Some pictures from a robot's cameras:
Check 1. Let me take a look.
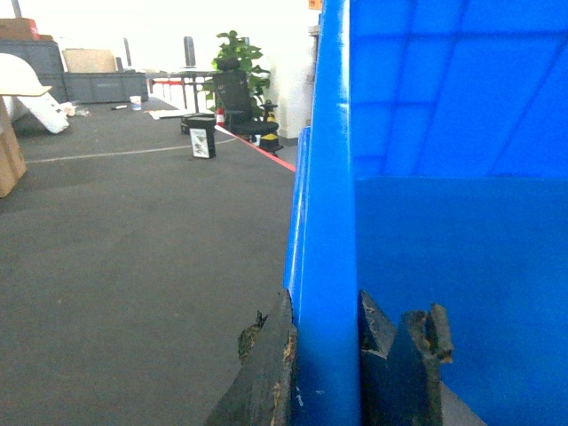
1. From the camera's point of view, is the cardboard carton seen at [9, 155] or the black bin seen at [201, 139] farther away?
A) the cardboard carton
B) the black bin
B) the black bin
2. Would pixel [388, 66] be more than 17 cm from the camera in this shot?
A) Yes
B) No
A) Yes
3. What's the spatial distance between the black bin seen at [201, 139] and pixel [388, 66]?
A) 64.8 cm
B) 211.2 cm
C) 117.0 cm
C) 117.0 cm
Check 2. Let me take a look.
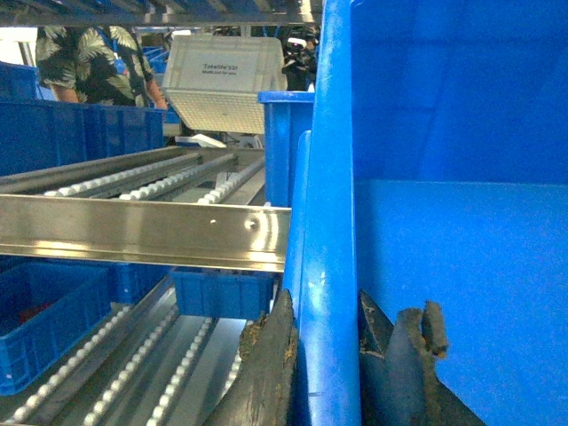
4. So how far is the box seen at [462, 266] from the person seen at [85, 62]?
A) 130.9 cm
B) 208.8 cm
B) 208.8 cm
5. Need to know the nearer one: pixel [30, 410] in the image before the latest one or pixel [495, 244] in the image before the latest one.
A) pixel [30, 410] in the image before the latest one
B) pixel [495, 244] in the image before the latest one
B) pixel [495, 244] in the image before the latest one
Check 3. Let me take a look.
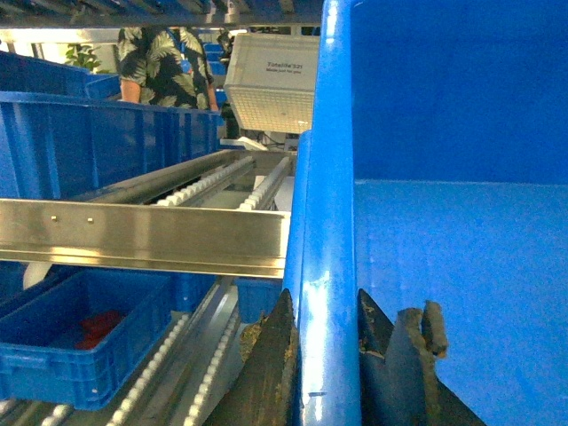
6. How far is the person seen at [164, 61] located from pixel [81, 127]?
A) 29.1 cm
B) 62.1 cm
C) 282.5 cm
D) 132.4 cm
D) 132.4 cm
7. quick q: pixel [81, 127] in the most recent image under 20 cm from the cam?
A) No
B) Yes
A) No
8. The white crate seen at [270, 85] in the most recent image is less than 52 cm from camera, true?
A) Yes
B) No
B) No
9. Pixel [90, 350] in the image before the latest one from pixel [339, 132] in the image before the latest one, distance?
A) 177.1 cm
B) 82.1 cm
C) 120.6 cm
C) 120.6 cm
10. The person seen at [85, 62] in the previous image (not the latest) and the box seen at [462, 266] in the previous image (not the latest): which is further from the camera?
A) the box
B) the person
B) the person
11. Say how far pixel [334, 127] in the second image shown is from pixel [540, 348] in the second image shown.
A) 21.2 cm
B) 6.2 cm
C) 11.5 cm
A) 21.2 cm
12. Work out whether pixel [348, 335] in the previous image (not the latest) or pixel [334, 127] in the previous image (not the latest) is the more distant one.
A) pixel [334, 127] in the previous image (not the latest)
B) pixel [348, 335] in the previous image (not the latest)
A) pixel [334, 127] in the previous image (not the latest)
